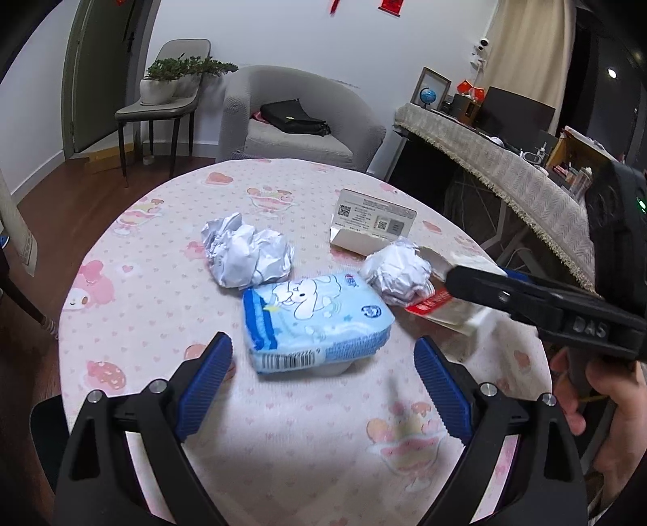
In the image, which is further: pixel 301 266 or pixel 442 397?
pixel 301 266

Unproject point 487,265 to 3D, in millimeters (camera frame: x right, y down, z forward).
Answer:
(141, -3, 179)

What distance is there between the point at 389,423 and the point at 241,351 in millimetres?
96

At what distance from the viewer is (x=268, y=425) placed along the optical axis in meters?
0.105

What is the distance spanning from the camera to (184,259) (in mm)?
163

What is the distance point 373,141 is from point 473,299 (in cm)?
102.9

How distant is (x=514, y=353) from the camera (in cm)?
18.9

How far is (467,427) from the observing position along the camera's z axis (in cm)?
5.8

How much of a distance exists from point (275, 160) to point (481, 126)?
5.345 feet

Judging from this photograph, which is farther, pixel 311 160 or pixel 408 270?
pixel 311 160

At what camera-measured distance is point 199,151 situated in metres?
1.362

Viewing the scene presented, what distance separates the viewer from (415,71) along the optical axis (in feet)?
3.807

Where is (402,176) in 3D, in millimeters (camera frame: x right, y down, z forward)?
(510, -581, 1434)

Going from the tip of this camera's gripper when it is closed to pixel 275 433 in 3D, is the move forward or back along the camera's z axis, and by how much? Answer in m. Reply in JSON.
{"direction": "back", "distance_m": 0.027}

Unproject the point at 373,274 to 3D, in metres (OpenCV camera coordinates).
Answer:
(0.035, 0.004, 0.168)

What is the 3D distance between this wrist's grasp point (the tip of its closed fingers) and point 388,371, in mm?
56

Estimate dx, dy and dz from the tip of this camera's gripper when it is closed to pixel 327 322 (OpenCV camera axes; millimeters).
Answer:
(3, -8, -11)

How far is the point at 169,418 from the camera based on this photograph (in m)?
0.058

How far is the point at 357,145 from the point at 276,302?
1.058 metres

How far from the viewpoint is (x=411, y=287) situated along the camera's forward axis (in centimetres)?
15.8

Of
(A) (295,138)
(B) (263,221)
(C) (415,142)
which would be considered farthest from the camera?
(C) (415,142)

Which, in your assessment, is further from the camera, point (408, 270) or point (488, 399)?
point (408, 270)

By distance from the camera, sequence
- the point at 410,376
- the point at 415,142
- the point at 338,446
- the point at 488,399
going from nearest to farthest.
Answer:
the point at 488,399 → the point at 338,446 → the point at 410,376 → the point at 415,142

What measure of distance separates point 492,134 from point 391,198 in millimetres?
1445

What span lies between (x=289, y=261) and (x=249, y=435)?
110mm

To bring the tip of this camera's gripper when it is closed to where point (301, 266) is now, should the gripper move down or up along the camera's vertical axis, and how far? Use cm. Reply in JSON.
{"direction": "up", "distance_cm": 3.6}

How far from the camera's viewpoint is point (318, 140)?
40.27 inches
